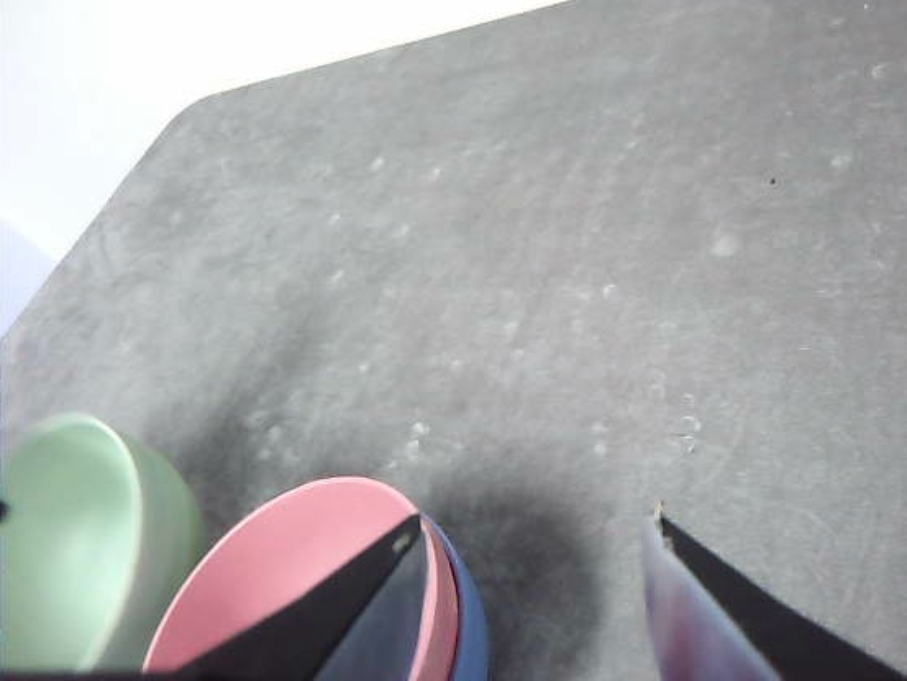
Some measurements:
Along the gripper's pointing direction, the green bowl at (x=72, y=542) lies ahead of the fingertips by 275 mm.
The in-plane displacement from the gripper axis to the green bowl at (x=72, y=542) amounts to 275 mm to the left and 172 mm down.
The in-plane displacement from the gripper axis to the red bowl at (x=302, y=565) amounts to 118 mm to the left and 144 mm down.
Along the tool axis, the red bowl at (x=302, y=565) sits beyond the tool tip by 210 mm.
